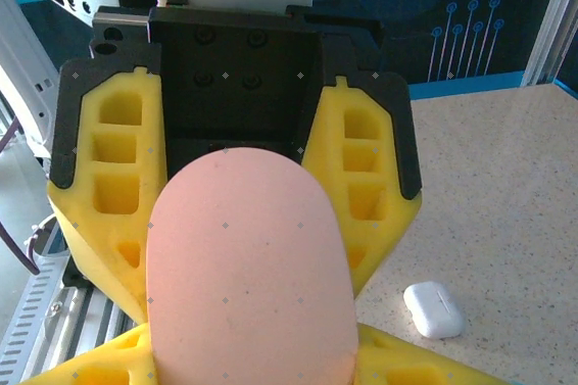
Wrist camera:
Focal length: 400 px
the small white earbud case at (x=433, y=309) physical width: 0.044 m.
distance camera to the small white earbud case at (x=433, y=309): 0.388 m.
